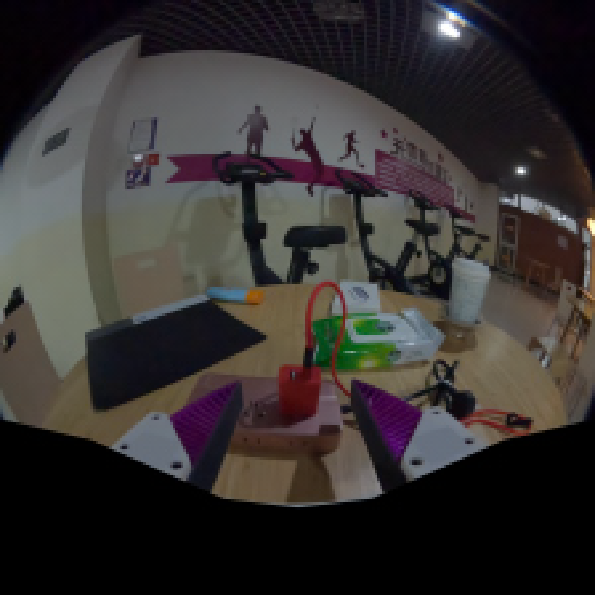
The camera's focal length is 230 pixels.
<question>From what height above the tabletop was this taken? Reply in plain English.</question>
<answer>It's 20.9 cm up.</answer>
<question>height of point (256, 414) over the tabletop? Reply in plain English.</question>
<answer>Its height is 3.0 cm.</answer>
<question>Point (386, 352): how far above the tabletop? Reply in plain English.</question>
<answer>Its height is 2.8 cm.</answer>
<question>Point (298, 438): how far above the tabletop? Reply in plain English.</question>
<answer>It's 2.4 cm up.</answer>
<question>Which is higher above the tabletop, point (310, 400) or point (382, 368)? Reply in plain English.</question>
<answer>It's point (310, 400).</answer>
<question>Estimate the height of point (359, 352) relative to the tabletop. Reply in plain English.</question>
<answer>Its height is 2.7 cm.</answer>
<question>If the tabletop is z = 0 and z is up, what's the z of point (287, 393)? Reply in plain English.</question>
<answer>It's 6.1 cm up.</answer>
